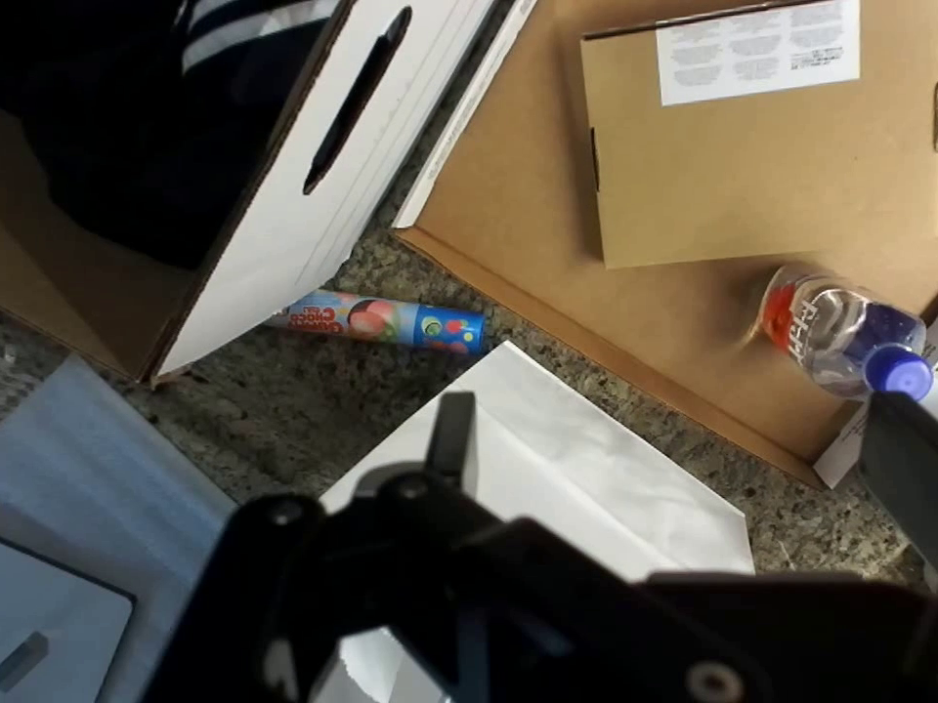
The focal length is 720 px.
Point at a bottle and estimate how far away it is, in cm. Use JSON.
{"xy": [840, 337], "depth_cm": 43.9}
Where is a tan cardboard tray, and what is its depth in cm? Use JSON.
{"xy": [518, 195], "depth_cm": 54.7}
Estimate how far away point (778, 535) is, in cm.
63.6
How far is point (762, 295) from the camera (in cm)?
56.5
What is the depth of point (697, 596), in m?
0.10
